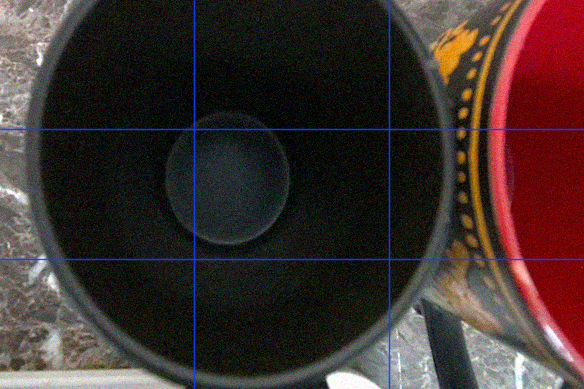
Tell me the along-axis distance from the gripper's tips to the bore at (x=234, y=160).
Roughly 7.3 cm.

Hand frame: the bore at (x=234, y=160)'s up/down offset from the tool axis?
1.2 cm up.

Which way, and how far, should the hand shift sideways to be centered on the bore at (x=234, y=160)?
0.9 cm left.

